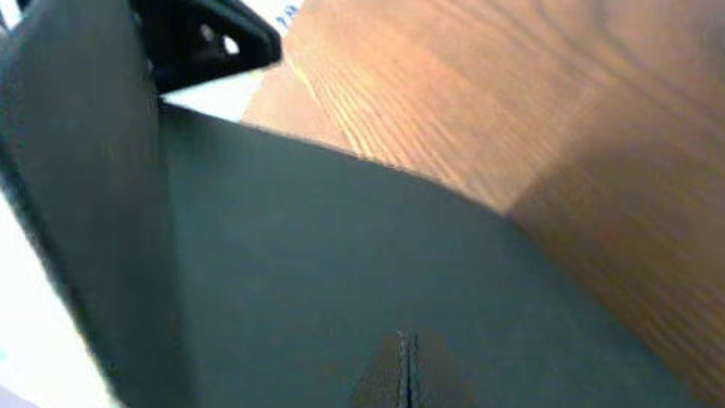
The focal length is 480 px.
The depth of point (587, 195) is thirty-two centimetres.
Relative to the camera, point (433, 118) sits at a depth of forty-eight centimetres.
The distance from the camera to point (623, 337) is twenty-seven centimetres.
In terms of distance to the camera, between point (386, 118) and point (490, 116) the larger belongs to point (386, 118).
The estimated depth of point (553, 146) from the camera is thirty-six centimetres.
